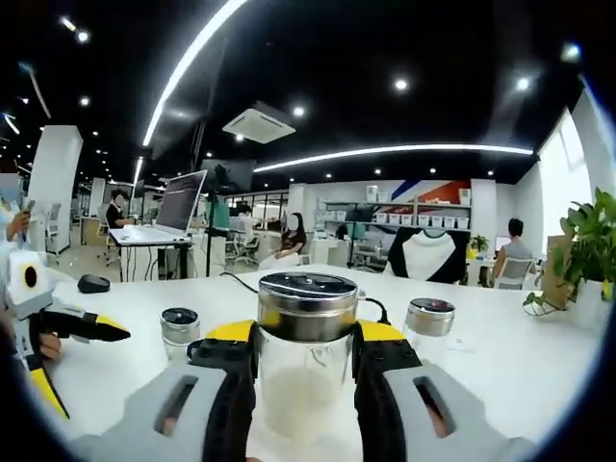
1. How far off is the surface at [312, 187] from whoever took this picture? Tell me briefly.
I'd estimate 5.90 meters.
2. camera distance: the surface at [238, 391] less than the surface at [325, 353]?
yes
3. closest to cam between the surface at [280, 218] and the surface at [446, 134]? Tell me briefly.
The surface at [446, 134] is closer to the camera.
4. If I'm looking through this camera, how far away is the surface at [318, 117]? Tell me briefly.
Roughly 3.09 meters.
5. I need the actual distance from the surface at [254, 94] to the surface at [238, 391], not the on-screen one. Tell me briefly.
About 3.25 meters apart.
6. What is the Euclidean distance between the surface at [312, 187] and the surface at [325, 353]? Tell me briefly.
Roughly 5.97 meters in a straight line.
